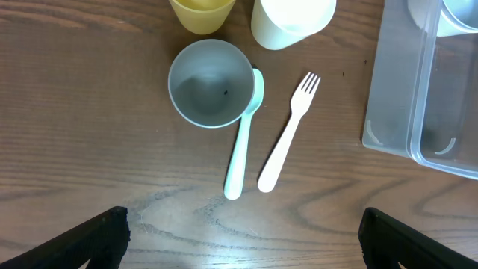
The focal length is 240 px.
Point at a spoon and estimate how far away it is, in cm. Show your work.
Location: (234, 178)
Edges: (230, 198), (259, 71)
Apparent size = sqrt((259 - 230)^2 + (198 - 71)^2) = 130 px
Actual size: about 16.0 cm
Depth = focal length * actual size / apparent size = 240 * 16.0 / 130 = 29.5 cm
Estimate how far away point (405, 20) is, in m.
0.271
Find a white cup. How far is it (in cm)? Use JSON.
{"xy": [287, 19], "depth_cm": 22.1}
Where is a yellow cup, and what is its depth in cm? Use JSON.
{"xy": [202, 14], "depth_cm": 21.7}
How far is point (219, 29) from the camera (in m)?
0.294
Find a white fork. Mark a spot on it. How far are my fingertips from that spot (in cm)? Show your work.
Where the fingertips would meet: pixel (238, 221), depth: about 9.5 cm
White fork: pixel (302, 96), depth: about 31.0 cm
Forward = object depth - fingertip depth = 31.0 - 9.5 = 21.5 cm
Right of the fingertips: about 8.0 cm
Down from the fingertips: about -8.3 cm
Straight-line distance = sqrt(forward^2 + right^2 + down^2) = sqrt(21.5^2 + 8.0^2 + (-8.3)^2) = 24.4 cm
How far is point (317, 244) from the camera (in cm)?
32.6
